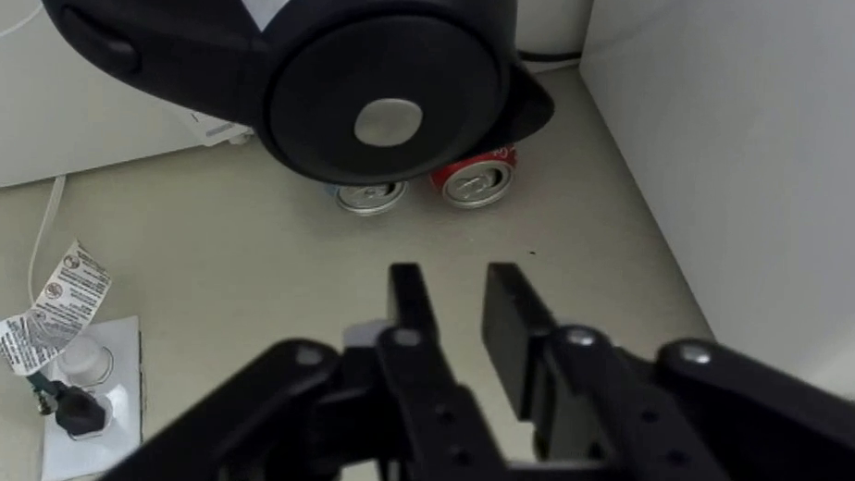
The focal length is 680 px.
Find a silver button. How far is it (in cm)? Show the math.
Position in the image: (389, 123)
Edge pixels: (354, 123), (420, 123)
Apparent size = 420 - 354 = 66 px
Real size ≈ 2.6 cm
Depth = focal length × real size / apparent size = 680 × 2.6 / 66 = 26.8 cm
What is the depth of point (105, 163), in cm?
57.9
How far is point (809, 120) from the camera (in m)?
0.30
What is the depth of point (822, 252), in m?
0.30
